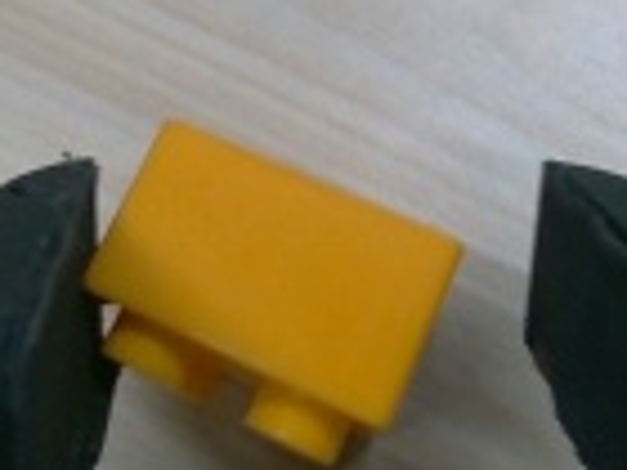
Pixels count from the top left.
Q1. Tell me how far it is between point (351,409) and point (123,64). [centimetres] Format: JSON
A1. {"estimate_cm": 7.0}

Q2. Could you estimate how far point (606,87) is from the camera, in centimetres? Format: JSON
A2. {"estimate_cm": 13.1}

Q3. How far off is point (123,64) from whoever took this picture, in centimetres? Format: JSON
A3. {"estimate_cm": 13.2}

Q4. the depth at point (320,105), in centimetres? Format: JSON
A4. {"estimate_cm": 13.0}

